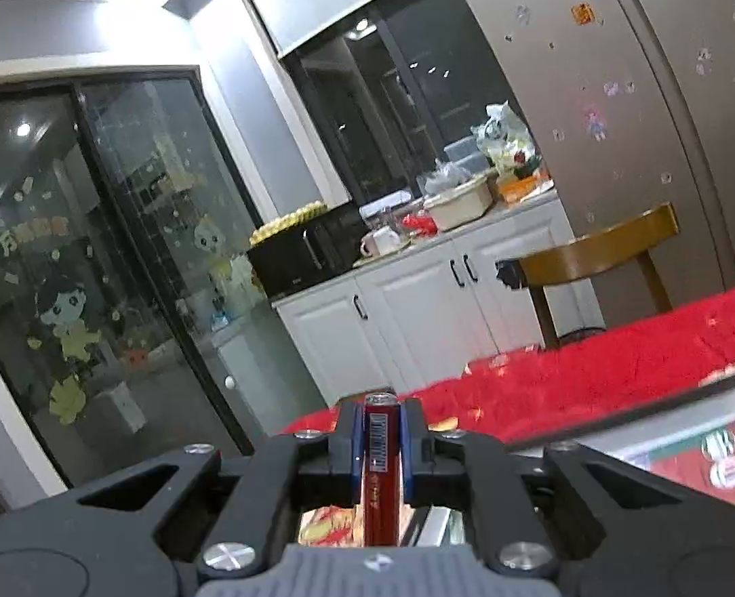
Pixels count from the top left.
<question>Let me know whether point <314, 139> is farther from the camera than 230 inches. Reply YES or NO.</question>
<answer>NO</answer>
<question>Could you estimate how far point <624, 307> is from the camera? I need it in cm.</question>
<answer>The camera is 137.0 centimeters from point <624, 307>.</answer>
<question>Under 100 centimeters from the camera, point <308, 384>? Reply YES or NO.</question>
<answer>NO</answer>
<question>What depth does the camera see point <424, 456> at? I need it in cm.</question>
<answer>That's 9.6 centimeters.</answer>
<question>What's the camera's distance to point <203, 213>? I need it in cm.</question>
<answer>Estimated at 230.8 centimeters.</answer>
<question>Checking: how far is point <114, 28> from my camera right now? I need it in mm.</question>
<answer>Somewhere near 1948 millimeters.</answer>
